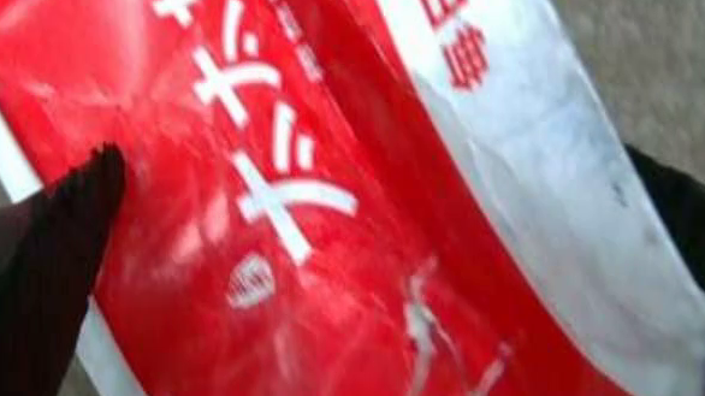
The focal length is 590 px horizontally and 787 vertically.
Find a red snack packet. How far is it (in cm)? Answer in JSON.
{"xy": [402, 315], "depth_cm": 12.0}
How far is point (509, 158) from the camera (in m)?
0.107
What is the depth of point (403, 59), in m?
0.112
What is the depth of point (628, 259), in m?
0.099
